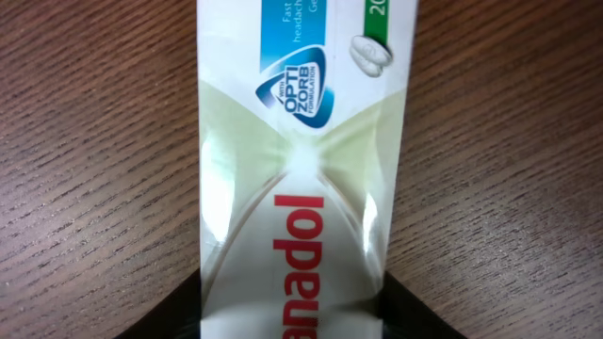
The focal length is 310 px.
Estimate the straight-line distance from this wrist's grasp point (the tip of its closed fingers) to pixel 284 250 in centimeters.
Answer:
2.8

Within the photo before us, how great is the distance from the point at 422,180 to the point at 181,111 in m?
0.08

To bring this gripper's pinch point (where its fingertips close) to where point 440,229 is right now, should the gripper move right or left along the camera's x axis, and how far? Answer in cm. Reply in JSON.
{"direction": "right", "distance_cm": 4.9}

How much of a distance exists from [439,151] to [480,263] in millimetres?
42

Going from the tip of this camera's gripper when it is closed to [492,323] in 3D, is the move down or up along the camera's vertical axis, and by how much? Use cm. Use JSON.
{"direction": "down", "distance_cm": 2.1}

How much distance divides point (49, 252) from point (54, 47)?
6.6 centimetres

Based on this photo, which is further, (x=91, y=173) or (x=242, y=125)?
(x=91, y=173)

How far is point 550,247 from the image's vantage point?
106mm

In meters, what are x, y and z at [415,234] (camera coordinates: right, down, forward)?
(0.040, 0.023, 0.104)

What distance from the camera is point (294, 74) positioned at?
0.07m

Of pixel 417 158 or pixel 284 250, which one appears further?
pixel 417 158

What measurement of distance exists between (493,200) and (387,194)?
5.5 cm

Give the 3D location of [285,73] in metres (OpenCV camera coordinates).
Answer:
(-0.003, -0.021, 0.068)

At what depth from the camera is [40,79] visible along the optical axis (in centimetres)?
9.4

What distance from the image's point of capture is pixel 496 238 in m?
0.10

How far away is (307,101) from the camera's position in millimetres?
68

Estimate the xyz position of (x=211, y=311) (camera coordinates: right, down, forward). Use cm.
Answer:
(-2.1, 3.5, 7.4)

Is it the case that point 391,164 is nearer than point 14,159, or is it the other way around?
point 391,164

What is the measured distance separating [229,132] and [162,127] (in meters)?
0.04

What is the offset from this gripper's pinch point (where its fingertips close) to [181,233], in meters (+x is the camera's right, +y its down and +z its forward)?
(-0.039, -0.013, 0.006)

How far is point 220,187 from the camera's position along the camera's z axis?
0.235 ft

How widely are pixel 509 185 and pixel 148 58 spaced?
0.412 feet

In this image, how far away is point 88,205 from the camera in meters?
0.10

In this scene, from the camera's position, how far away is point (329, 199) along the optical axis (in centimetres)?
7.1

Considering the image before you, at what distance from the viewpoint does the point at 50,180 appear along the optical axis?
3.86 inches
